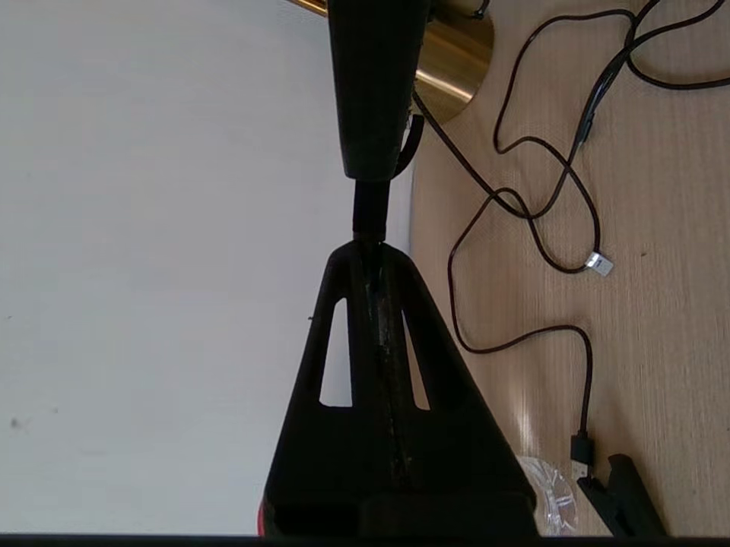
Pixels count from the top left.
Pixel [280, 273] appears at a camera distance of 466 mm.
Pixel [652, 288] appears at a camera distance of 324 mm.
Pixel [390, 131] appears at a camera distance of 107 mm.
Pixel [494, 341] appears at a camera distance of 419 mm.
Pixel [503, 190] appears at a camera distance of 440 mm.
